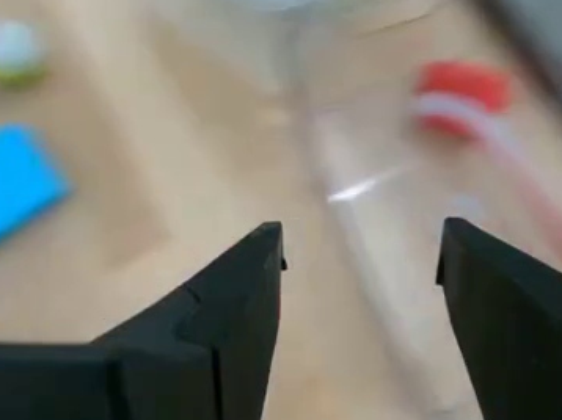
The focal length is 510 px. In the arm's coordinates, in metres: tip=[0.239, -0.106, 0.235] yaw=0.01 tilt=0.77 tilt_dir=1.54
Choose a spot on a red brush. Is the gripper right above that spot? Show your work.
Red brush: pixel (456, 96)
Spot straight below the gripper: (311, 329)
Offset right in the image ≈ 0.099 m
Offset up in the image ≈ 0.153 m
Image right, in the arm's axes = (cos(yaw), sin(yaw)) = (cos(0.01), sin(0.01)) = (1.000, 0.010)
Image up, in the arm's axes = (-sin(yaw), cos(yaw)) = (-0.010, 1.000)
Move = offset right · image right + offset up · image up = 0.099 · (1.000, 0.010) + 0.153 · (-0.010, 1.000) = (0.097, 0.154) m
Goal = tip + move = (0.239, -0.106) + (0.097, 0.154) = (0.336, 0.048) m
Distance to move = √(0.097² + 0.154²) = 0.182 m
Lined up (within 0.02 m)? 0.182 ≥ 0.02, so no
